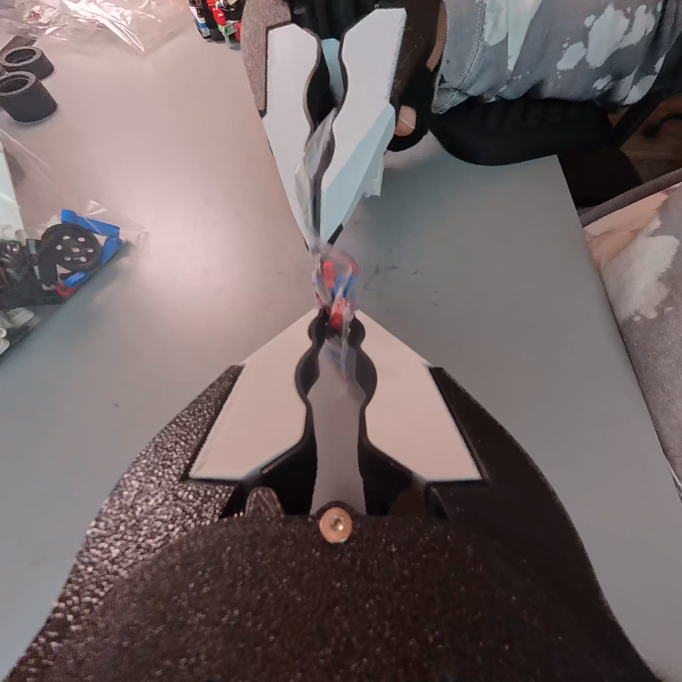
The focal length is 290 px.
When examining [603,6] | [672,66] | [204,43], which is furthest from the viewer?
[204,43]

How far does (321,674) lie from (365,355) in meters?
0.077

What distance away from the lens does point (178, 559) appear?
0.155 feet

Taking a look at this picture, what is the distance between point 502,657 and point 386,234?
0.227m

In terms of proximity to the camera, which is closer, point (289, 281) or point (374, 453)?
point (374, 453)

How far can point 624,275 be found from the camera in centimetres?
19.1

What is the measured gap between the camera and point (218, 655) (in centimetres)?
3.8

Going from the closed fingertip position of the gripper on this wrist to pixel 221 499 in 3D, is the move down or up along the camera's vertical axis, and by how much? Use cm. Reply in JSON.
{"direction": "down", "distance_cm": 4.7}

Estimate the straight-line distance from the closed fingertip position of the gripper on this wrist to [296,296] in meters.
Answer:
0.063

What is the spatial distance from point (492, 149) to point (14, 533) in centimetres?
40.8

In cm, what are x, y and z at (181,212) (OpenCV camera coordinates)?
(-13.2, -10.6, 23.6)

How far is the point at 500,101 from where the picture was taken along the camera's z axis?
0.260 metres

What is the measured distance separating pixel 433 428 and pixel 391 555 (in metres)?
0.034

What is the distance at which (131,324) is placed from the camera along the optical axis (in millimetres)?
195

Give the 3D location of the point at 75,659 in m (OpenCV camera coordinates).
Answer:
(-0.035, 0.042, 0.038)

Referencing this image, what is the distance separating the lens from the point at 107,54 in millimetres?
334

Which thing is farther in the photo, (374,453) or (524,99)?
(524,99)

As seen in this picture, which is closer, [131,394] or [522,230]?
[131,394]

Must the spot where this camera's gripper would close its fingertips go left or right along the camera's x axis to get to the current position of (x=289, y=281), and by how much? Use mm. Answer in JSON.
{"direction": "left", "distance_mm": 38}

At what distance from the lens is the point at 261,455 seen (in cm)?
6.8

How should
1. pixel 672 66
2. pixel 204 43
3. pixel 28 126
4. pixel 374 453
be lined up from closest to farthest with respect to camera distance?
pixel 374 453 < pixel 672 66 < pixel 28 126 < pixel 204 43

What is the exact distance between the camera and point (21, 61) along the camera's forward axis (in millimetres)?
313

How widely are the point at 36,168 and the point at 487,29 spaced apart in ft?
1.272

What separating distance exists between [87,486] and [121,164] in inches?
10.58

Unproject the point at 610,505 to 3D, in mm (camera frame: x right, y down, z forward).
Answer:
(141, 86, 150)

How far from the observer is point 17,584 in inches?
5.44

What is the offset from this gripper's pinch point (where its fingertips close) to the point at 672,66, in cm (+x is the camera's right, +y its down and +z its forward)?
(28.3, -22.0, 9.2)
